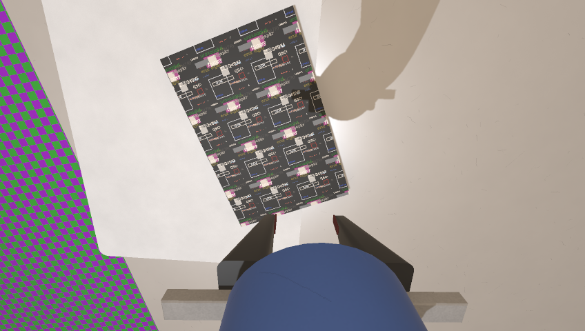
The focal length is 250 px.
Distance from camera: which is greater, the book near (260, 117) or the surface at (152, 198)?
=> The surface at (152, 198)
How far away does the surface at (204, 87) sit from the point where this was shot? No need to be exact.
=> Roughly 30 cm
From where this photo was taken, how far away is the surface at (223, 178)? No need to be exact.
=> Roughly 34 cm
